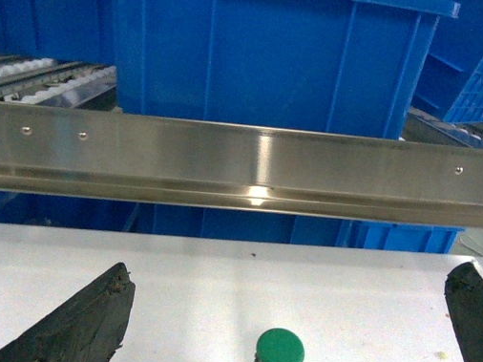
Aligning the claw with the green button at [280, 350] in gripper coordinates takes 8 mm right and 186 mm down.
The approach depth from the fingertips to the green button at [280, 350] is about 119 mm.
